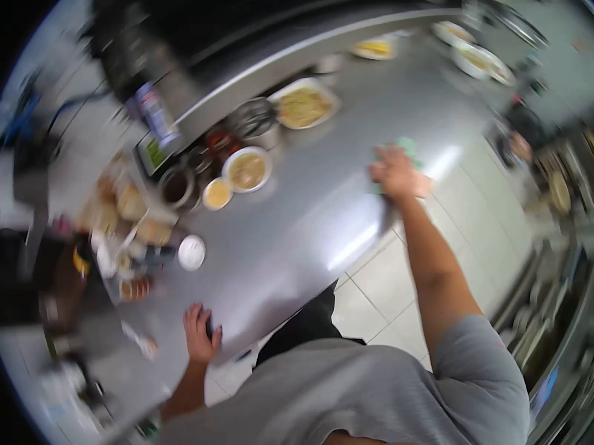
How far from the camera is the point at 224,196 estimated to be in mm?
518

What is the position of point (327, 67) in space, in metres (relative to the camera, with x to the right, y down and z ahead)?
(0.082, -0.488, 0.590)

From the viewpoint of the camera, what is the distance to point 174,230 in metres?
0.543

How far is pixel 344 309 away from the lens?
1270 mm

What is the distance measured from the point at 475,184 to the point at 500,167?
1.121 ft

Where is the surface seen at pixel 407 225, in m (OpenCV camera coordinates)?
(0.216, 0.004, 0.408)

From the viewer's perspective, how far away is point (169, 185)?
488 millimetres

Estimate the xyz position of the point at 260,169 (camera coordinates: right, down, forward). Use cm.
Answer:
(-8.5, -12.1, 50.6)

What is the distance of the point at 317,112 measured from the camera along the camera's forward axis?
1.733ft

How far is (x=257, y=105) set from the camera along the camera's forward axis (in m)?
0.512

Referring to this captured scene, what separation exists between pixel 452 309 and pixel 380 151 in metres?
0.418

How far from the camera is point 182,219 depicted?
542mm

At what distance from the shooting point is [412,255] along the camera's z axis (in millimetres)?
370

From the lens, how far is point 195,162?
481 mm
